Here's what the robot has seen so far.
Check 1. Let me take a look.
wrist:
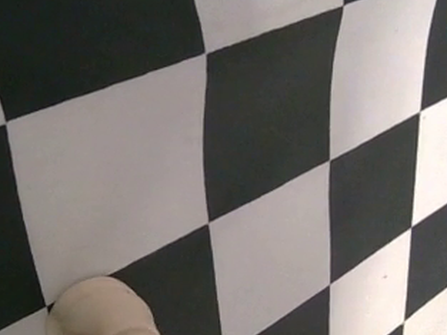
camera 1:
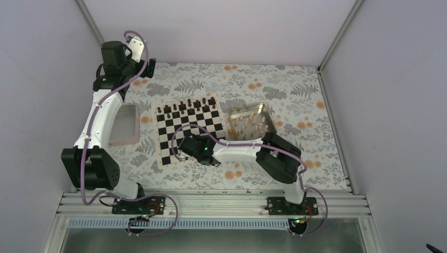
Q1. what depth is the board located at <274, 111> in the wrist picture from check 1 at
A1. In camera coordinates, the board located at <274, 111> in the wrist picture from check 1 has a depth of 12.8 cm.

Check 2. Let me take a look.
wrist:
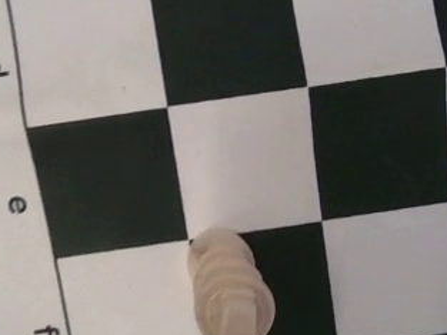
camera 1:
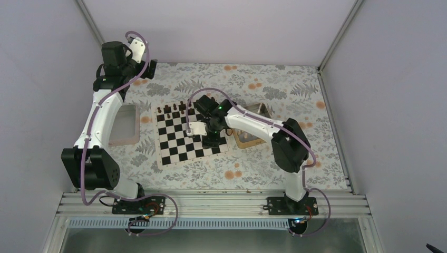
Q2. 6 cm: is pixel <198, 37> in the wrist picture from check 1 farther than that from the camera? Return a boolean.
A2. True

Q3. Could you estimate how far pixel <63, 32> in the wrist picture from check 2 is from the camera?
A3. Measured from the camera, pixel <63, 32> in the wrist picture from check 2 is 16.1 cm away.

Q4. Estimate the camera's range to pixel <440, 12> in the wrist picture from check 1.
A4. Looking through the camera, pixel <440, 12> in the wrist picture from check 1 is about 15.8 cm away.

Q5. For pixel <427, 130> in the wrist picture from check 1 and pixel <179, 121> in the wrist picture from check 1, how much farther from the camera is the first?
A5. The difference in camera distance, pixel <427, 130> in the wrist picture from check 1 minus pixel <179, 121> in the wrist picture from check 1, is 6.2 cm.

